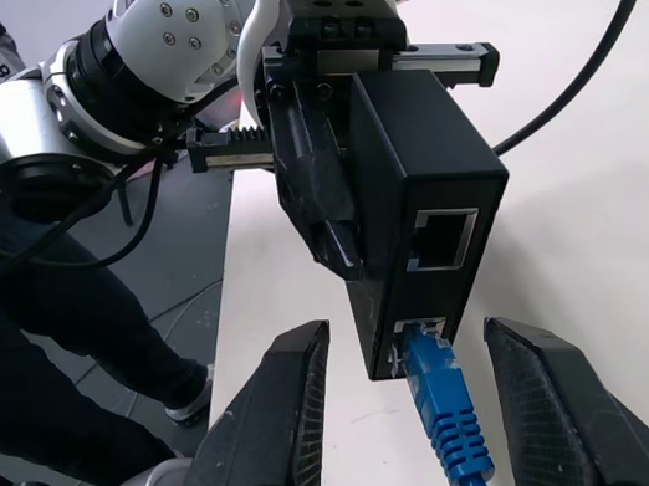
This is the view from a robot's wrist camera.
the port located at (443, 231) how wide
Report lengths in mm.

That'd be about 13 millimetres.

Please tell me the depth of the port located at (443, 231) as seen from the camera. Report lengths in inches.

4.0 inches from the camera.

